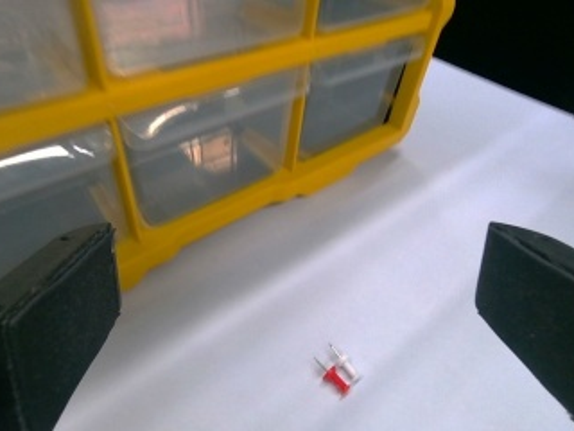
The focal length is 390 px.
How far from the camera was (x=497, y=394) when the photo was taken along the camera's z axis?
212 mm

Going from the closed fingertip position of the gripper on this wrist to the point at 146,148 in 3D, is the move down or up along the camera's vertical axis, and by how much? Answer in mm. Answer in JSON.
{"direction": "up", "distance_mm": 39}

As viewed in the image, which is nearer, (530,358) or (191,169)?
(530,358)

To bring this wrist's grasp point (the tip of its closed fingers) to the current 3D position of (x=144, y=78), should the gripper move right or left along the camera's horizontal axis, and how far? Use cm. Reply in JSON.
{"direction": "left", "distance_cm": 6.4}

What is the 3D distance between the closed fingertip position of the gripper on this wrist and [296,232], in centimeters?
16.6

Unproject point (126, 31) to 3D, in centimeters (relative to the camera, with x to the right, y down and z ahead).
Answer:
(-6.6, -7.6, 15.6)

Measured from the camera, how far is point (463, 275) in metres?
0.269

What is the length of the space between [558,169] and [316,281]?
0.900 ft

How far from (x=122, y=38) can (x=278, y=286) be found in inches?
6.32

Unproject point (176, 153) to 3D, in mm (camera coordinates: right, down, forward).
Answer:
(-61, -34, 212)

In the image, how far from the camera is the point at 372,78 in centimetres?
30.0

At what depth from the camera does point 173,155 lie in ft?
0.690

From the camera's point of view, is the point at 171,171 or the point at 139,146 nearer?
the point at 139,146

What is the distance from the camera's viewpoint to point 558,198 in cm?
34.2

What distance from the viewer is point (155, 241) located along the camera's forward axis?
22.7 cm

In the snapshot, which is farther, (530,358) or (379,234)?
(379,234)

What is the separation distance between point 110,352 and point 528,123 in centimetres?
45.7

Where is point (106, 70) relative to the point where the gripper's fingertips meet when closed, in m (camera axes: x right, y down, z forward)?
(-0.076, -0.068, 0.043)

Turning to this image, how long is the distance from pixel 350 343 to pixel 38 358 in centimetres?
18.6

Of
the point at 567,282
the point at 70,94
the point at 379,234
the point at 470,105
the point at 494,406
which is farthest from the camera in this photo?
the point at 470,105

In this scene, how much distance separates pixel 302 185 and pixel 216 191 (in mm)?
71

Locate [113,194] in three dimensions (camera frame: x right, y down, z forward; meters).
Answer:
(-0.091, -0.011, 0.197)

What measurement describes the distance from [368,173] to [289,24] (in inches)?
6.35

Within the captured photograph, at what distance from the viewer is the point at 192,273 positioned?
243 mm

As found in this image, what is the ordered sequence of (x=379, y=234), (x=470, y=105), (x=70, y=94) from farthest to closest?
1. (x=470, y=105)
2. (x=379, y=234)
3. (x=70, y=94)

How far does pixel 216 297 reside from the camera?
0.233 metres

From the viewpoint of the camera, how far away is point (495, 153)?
1.261 ft
